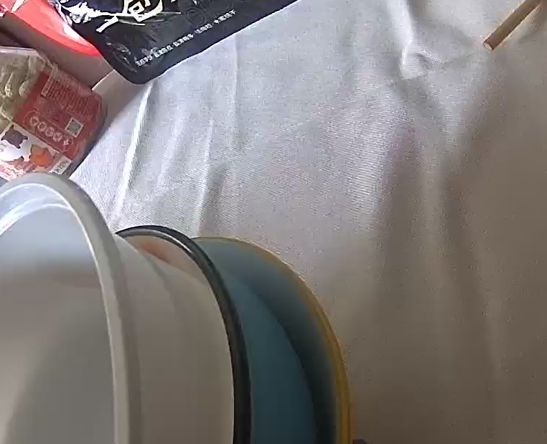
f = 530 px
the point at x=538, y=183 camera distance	197 mm.
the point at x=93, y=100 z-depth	487 mm.
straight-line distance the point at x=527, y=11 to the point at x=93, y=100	389 mm.
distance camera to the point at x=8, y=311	153 mm.
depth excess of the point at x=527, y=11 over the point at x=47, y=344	77 mm.
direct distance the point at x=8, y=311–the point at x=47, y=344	16 mm.
